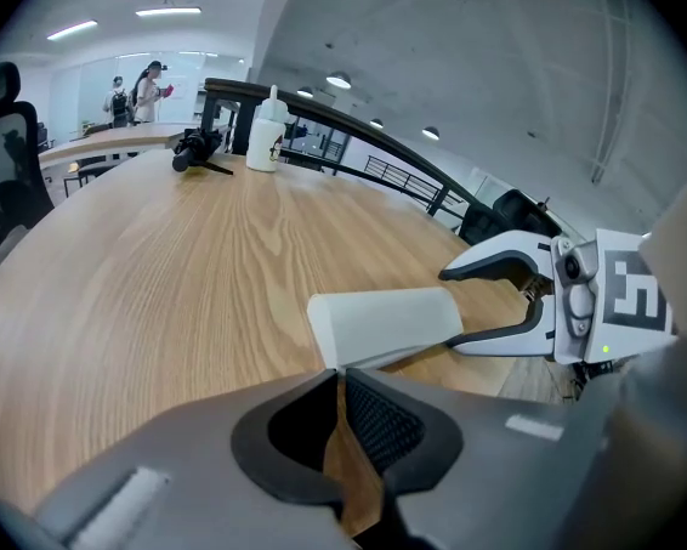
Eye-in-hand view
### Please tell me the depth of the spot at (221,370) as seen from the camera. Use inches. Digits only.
3.6

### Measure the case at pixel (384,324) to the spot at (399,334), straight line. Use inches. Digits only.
0.7

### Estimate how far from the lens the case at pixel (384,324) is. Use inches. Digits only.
5.5

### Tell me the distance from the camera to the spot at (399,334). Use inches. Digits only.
5.6

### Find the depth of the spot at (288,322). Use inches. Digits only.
5.4

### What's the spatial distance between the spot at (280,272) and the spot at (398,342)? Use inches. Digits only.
4.9

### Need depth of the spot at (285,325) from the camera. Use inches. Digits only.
5.2

